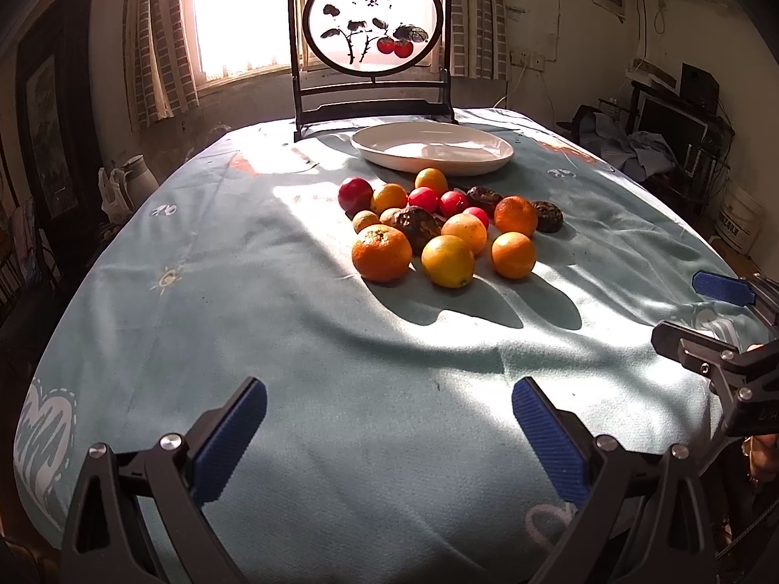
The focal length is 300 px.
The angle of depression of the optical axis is 45 degrees.
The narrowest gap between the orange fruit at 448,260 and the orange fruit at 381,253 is 0.4 inches.
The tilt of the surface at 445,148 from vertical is 89 degrees.
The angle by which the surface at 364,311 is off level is 0 degrees.
